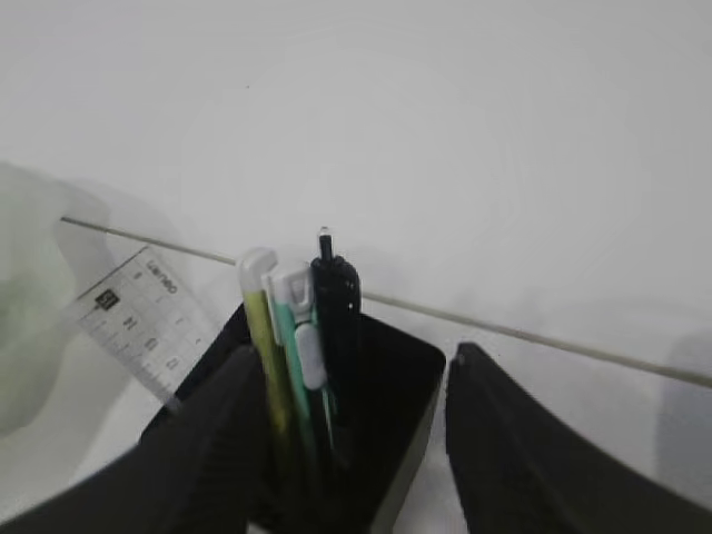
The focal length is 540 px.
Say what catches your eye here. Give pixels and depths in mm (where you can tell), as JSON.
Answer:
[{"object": "holder", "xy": [391, 444], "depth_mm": 185}, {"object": "black pen", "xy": [337, 300], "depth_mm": 182}, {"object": "clear ruler", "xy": [140, 324]}, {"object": "white-and-teal knife", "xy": [297, 333], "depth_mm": 186}, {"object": "yellow-green stick", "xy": [260, 333], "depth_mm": 191}]

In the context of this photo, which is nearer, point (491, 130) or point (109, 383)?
point (109, 383)

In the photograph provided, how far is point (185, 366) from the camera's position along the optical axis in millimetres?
176

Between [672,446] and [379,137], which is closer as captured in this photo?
[672,446]

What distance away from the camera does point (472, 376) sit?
101mm

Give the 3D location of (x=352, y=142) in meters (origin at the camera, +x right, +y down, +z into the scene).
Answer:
(-0.004, -0.074, 0.392)

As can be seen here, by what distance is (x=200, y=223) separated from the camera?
0.354 meters

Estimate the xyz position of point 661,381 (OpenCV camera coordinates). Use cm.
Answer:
(15.0, 6.7, 27.3)

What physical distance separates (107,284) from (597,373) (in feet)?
0.766

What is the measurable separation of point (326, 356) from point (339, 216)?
0.168 m

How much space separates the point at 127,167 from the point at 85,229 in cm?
5.7

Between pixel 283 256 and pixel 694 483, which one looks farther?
pixel 283 256

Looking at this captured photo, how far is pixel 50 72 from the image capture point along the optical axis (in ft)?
1.526

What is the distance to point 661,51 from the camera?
0.434m

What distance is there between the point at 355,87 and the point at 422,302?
202mm

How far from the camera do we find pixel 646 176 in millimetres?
355

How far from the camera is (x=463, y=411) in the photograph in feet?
0.344

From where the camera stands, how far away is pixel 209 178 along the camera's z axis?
1.242ft
